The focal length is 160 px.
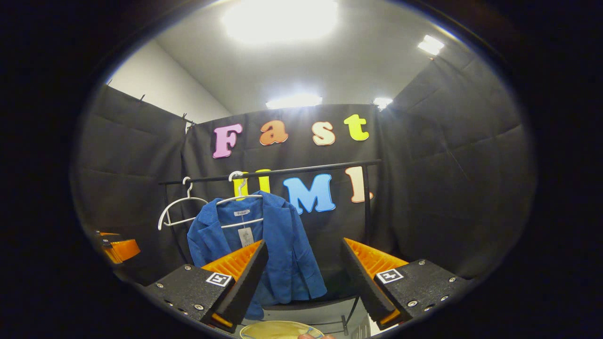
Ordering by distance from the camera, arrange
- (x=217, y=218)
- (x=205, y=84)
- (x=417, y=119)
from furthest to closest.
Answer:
1. (x=205, y=84)
2. (x=417, y=119)
3. (x=217, y=218)

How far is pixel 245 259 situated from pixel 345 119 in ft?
4.293

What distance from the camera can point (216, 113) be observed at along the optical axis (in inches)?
98.93

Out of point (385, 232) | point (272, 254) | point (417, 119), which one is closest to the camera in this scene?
point (272, 254)

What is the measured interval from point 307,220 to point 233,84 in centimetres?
282.9

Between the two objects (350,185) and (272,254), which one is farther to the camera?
(350,185)

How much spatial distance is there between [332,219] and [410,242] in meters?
0.597

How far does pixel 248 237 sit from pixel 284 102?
2.948 meters

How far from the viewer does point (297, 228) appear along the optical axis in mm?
509

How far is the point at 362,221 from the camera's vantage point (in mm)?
1002

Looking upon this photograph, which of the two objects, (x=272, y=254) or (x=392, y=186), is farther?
(x=392, y=186)

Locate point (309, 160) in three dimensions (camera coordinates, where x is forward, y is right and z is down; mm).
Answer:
(1124, 53, -105)

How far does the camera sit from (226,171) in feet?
3.616

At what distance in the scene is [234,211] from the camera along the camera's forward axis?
43.6cm

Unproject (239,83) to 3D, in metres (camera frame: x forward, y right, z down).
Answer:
(2.122, -1.160, -1.867)

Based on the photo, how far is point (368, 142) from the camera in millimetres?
1131

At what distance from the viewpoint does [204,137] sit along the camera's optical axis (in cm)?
114.6

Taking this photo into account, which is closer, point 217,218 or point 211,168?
point 217,218

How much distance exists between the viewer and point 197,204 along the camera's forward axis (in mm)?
1013

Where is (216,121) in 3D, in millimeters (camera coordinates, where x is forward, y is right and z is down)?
(1181, -809, -549)

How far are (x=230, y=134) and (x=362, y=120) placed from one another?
1.161 metres

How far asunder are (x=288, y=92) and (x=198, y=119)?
1784 mm

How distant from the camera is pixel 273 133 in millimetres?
1166
